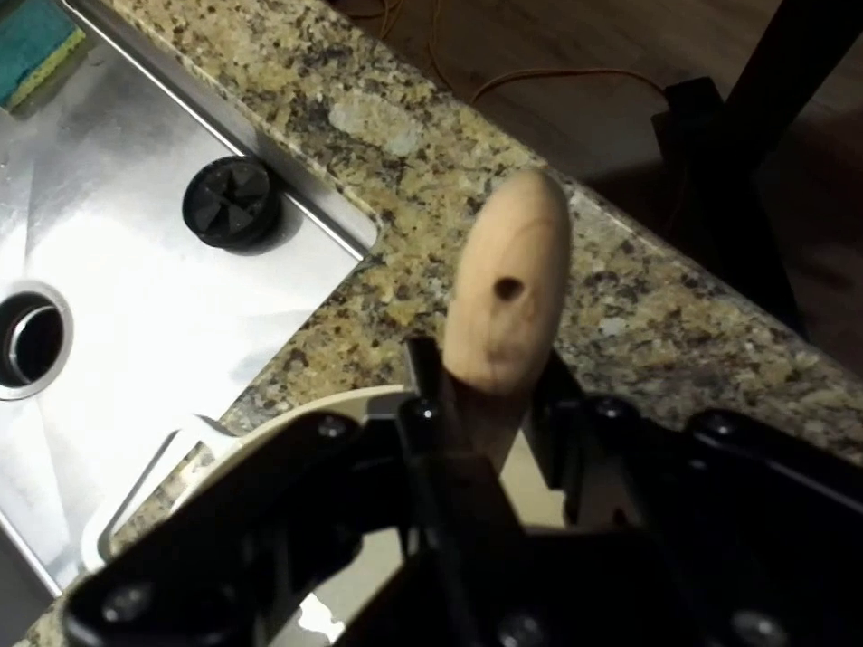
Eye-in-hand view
<question>Measured side to side, is the black stopper larger than 20 centimetres? True or false?</question>
<answer>false</answer>
<question>Give me the range from the camera to the sponge. Report lengths in centimetres. Roughly is fine.</question>
<answer>roughly 65 centimetres</answer>
<question>Give the depth of the black stopper relative to the camera. Report lengths in centimetres. Roughly is fine.</question>
<answer>roughly 57 centimetres</answer>
<question>I want to know how far the steel sink is from the camera. Report lengths in centimetres. Roughly is fine.</question>
<answer>roughly 59 centimetres</answer>
